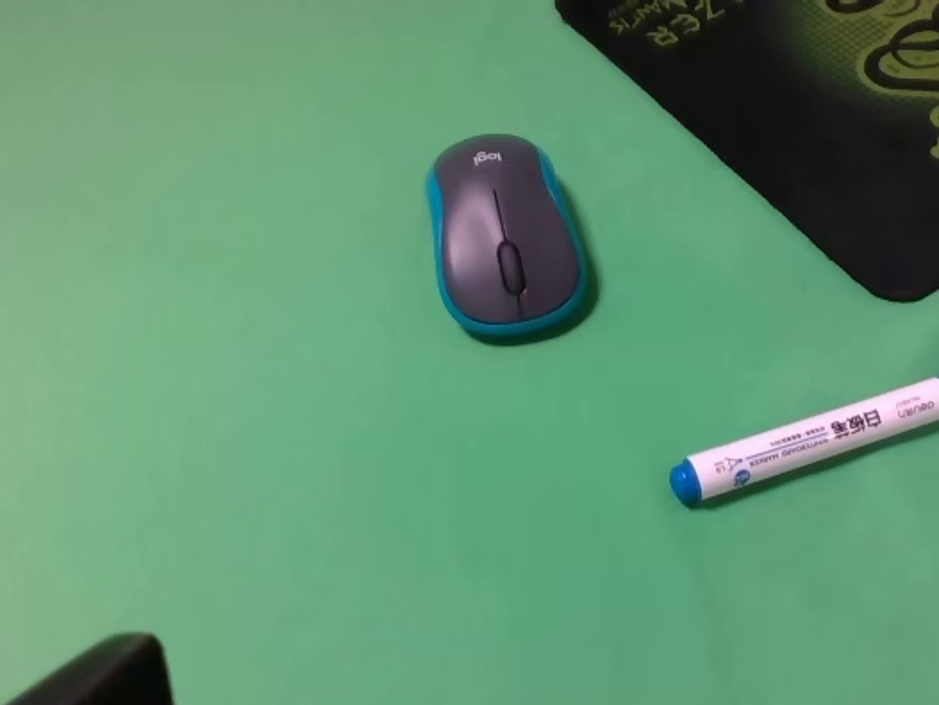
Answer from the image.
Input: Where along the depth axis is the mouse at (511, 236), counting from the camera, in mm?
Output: about 433mm
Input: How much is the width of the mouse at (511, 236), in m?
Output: about 0.058m
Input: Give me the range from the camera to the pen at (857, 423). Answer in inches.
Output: about 15.6in
